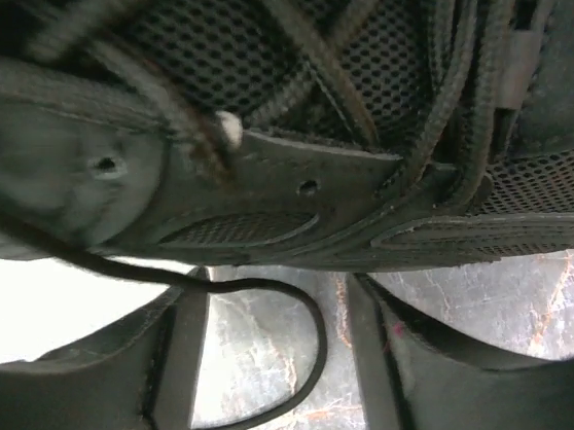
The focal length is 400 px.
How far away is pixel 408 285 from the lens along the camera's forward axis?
0.159m

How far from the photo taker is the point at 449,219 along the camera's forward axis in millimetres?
86

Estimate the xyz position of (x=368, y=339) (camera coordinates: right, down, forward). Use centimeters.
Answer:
(2.3, 3.5, 11.3)

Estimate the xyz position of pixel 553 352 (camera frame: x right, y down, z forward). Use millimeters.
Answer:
(109, 56, 162)

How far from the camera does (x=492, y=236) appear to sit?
0.307ft

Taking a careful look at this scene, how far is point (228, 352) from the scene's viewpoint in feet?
0.555

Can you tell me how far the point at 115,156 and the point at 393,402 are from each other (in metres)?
0.077

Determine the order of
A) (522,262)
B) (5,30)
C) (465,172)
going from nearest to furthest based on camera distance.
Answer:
(5,30)
(465,172)
(522,262)

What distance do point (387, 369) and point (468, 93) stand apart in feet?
0.206

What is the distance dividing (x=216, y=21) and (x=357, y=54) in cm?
2.1

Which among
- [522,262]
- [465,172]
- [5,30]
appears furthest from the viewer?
[522,262]

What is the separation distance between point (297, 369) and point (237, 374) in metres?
0.026

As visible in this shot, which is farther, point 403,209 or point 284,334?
point 284,334

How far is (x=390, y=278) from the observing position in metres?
0.159

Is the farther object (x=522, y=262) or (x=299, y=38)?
(x=522, y=262)

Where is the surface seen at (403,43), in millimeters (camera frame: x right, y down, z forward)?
(18, -27, 63)

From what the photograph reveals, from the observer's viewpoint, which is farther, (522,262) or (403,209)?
(522,262)

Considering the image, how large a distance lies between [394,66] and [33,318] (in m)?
0.179

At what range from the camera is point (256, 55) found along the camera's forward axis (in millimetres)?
55

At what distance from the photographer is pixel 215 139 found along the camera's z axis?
5.5cm

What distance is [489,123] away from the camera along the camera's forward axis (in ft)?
0.222

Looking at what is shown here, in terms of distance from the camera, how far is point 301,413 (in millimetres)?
174
